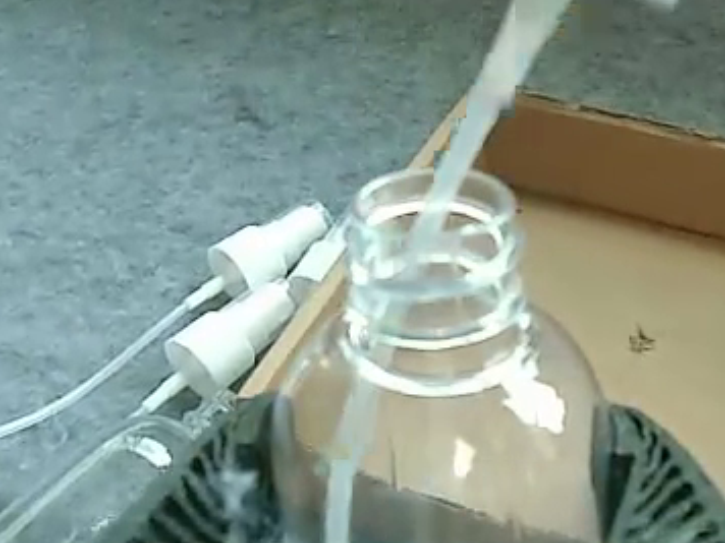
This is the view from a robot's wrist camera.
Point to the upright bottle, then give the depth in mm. (x=438, y=434), 104 mm
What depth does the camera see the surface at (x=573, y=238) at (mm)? The photo places the surface at (x=573, y=238) at a depth of 320 mm.
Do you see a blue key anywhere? no
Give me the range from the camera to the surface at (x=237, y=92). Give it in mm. The camera depth at the surface at (x=237, y=92) is 412 mm.
